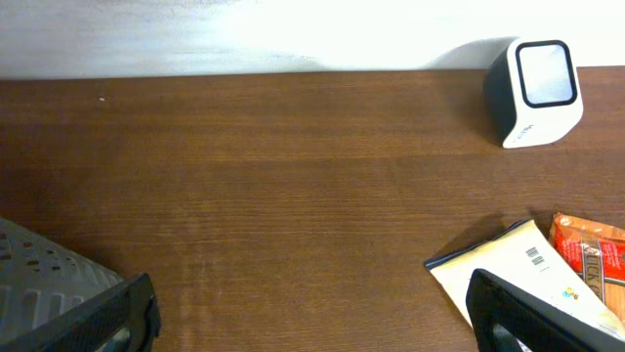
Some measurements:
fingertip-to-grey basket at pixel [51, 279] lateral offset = Left 7.2 in.
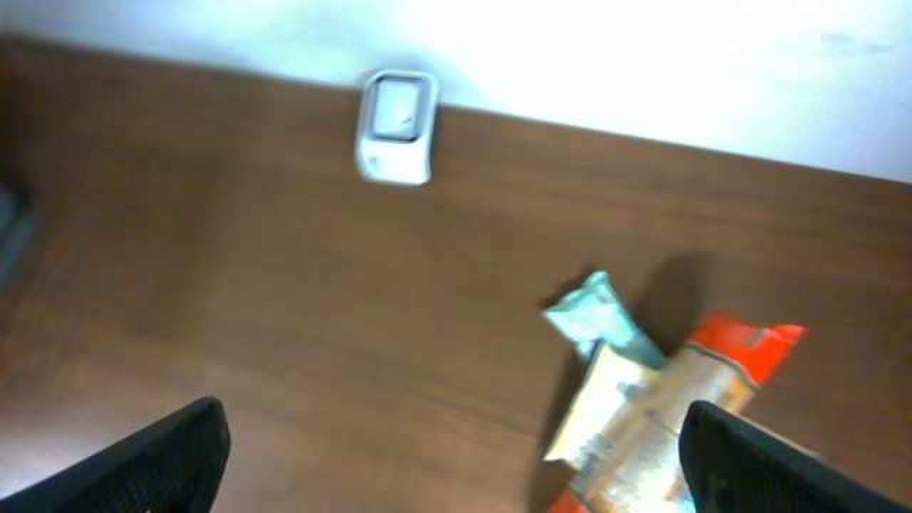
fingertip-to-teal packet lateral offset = Right 6.0 in.
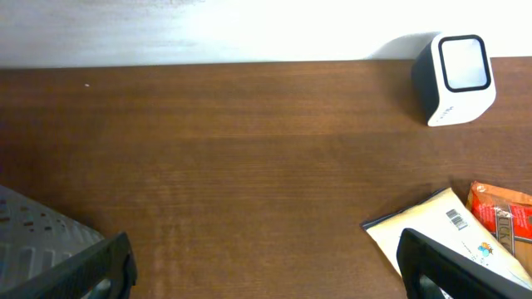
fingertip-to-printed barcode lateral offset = Right 9.5 in.
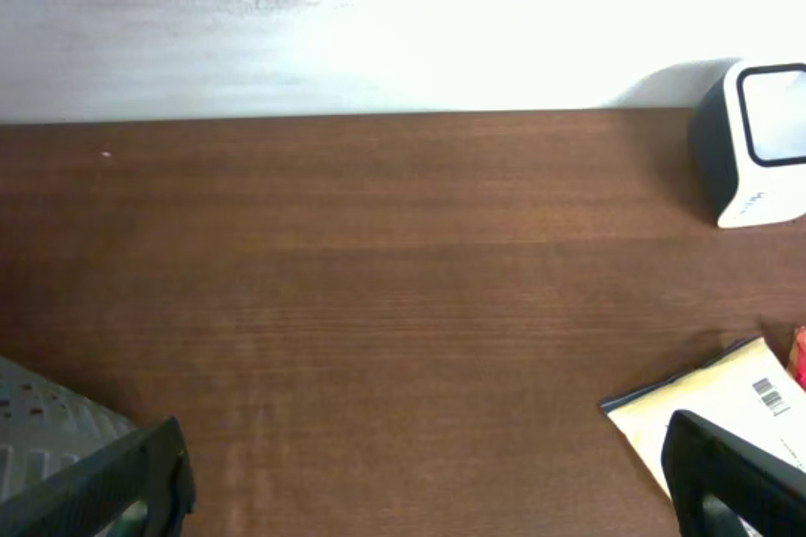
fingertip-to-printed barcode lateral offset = Right 9.5 in.
